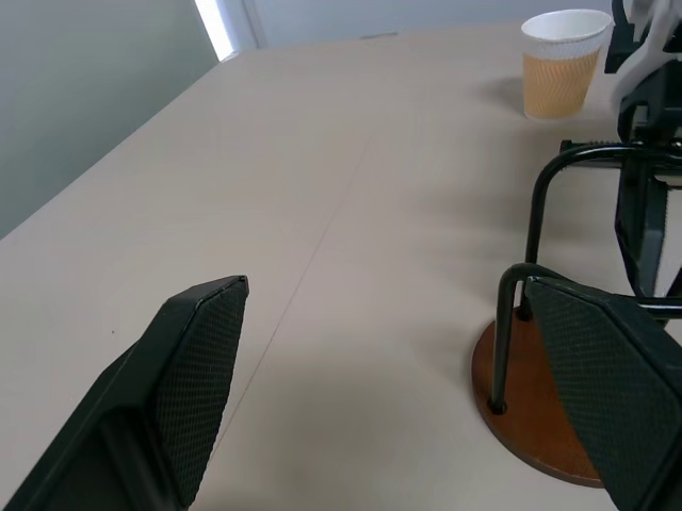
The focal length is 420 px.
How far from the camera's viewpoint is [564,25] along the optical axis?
0.396 m

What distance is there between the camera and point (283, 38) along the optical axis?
0.945m

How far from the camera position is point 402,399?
0.242m

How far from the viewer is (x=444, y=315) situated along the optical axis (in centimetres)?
27.1

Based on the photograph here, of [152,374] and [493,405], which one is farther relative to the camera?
[493,405]

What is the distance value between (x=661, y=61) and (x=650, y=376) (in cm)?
16.6

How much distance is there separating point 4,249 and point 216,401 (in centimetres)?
55.1

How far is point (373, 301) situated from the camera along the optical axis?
0.295 m

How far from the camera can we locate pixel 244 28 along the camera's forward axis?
97.1 cm

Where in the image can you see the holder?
(533, 416)

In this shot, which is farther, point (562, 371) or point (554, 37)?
point (554, 37)

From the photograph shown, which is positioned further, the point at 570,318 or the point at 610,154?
the point at 610,154

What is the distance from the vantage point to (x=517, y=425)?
0.208m

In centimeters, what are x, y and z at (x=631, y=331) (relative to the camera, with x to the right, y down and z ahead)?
(4.8, 1.2, 6.9)

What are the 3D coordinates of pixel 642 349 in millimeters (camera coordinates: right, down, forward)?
(47, 15, 65)

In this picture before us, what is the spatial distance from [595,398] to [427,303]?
0.205m

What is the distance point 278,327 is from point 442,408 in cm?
12.7

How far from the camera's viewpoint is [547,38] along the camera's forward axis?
1.204ft
